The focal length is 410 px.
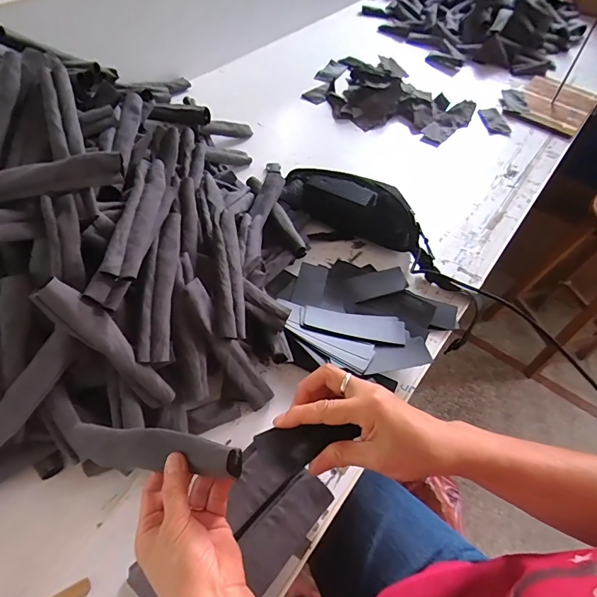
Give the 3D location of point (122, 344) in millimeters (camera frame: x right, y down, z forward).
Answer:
(-194, 51, 448)

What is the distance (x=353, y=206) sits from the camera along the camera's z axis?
0.75m

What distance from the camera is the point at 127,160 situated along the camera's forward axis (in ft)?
1.80

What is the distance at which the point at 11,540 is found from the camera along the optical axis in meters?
0.44

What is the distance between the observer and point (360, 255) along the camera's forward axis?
72.9 cm

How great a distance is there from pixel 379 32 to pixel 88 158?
1206 millimetres

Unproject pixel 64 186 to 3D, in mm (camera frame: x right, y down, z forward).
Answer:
(-256, -122, 442)

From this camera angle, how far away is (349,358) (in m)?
0.56

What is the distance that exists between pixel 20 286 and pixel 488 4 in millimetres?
1532

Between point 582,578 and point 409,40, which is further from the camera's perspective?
point 409,40

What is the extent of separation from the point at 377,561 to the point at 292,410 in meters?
0.29

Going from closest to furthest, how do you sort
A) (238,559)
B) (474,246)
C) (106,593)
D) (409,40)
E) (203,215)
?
(238,559) < (106,593) < (203,215) < (474,246) < (409,40)

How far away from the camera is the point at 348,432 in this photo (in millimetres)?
356

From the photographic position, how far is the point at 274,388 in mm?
557

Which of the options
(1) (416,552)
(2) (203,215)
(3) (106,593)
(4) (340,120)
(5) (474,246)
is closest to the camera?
(3) (106,593)

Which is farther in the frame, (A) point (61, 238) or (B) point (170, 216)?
(B) point (170, 216)

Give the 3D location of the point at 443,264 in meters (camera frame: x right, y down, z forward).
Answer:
(0.261, -0.060, 0.728)

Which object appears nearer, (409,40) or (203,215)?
(203,215)

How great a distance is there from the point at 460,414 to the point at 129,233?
50.28 inches

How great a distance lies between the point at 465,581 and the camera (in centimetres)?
36.2

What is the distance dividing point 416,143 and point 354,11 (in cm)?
72.9

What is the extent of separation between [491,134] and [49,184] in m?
0.99

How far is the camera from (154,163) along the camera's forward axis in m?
0.53
